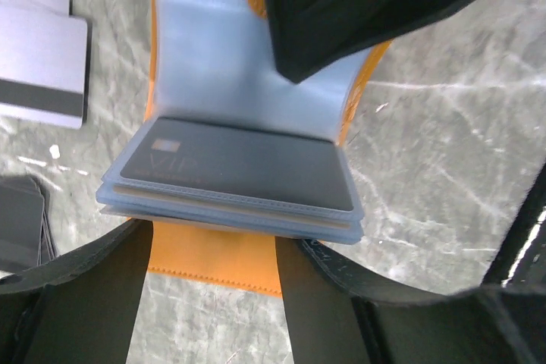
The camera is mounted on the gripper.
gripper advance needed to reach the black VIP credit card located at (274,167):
0.007 m
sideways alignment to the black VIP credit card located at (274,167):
0.025 m to the right
